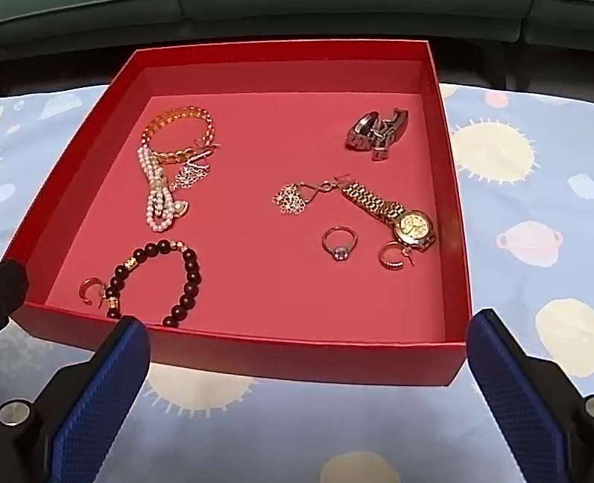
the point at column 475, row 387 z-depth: 20.2 cm
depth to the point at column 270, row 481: 18.7 cm
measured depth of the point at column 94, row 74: 118.7 cm
